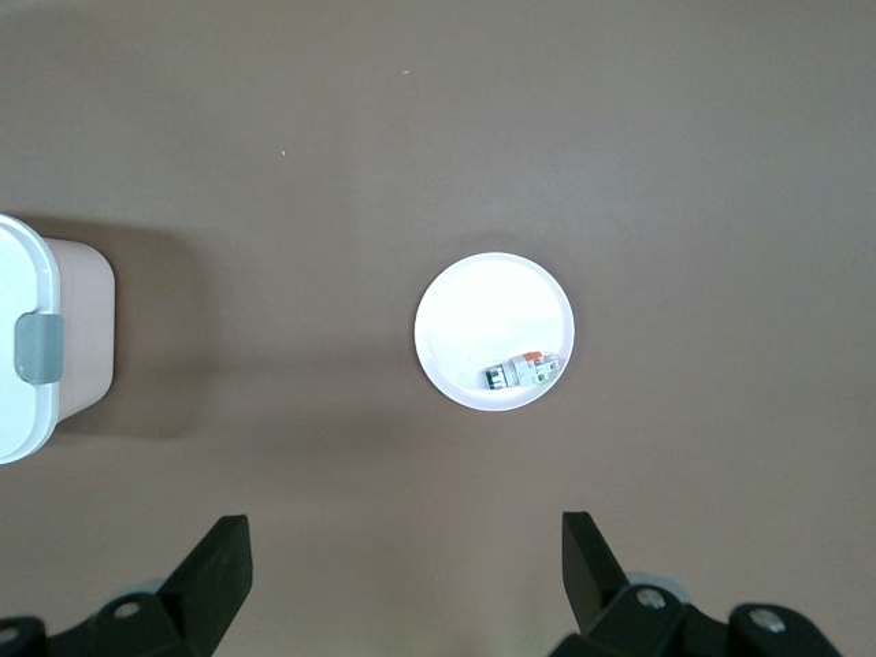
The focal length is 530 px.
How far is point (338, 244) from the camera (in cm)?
62.2
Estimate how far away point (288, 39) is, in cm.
59.6
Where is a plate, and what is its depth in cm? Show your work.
Location: (494, 308)
Endpoints: (415, 331), (574, 331)
Apparent size = 574 - 415 = 159 px
Physical size ≈ 18.6 cm
Depth = focal length × physical size / apparent size = 530 × 18.6 / 159 = 62.0 cm
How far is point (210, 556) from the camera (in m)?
0.125
